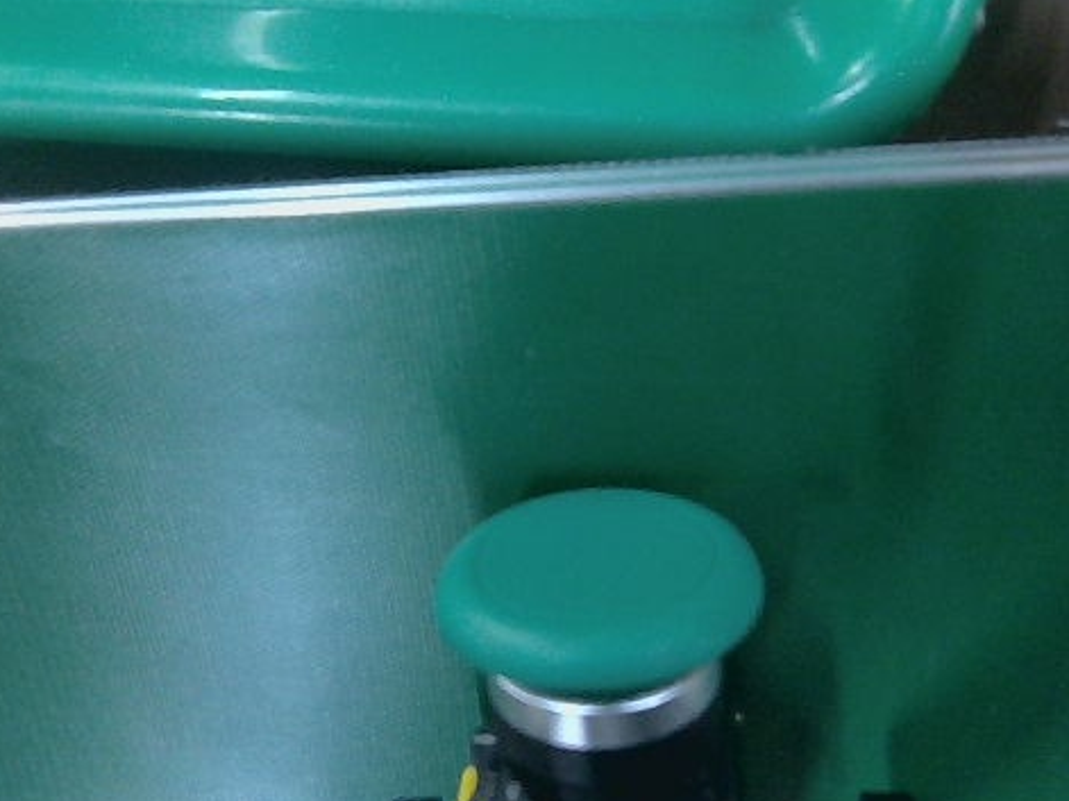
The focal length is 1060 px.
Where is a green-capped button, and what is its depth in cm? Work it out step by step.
Position in the image: (593, 593)
Edge pixels: (439, 593), (761, 593)
Span in pixels = 761 − 439 = 322 px
True span ≈ 3.7 cm
Distance = focal length × true span / span in pixels = 1060 × 3.7 / 322 = 12.2 cm
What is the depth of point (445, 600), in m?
0.122
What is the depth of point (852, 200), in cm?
12.1
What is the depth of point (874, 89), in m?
0.152
